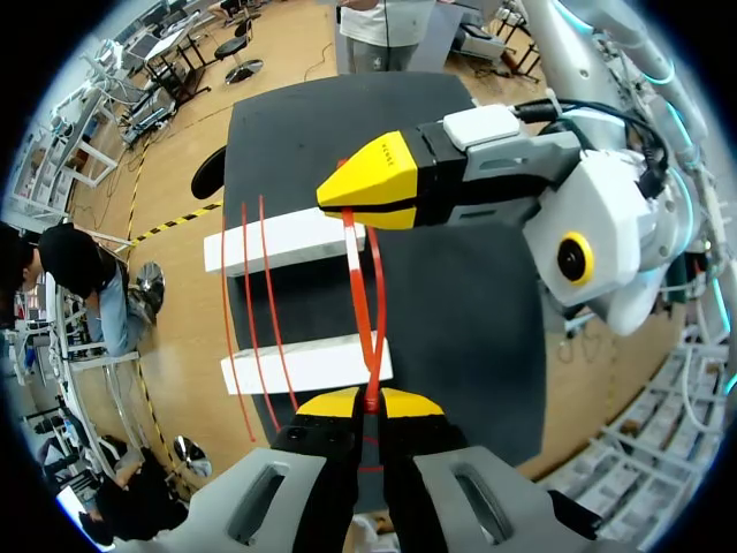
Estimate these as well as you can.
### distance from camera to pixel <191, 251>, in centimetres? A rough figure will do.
121 centimetres

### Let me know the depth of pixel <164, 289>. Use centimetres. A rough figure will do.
118 centimetres

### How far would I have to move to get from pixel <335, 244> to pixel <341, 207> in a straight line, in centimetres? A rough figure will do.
27 centimetres

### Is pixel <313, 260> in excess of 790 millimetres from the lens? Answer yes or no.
no

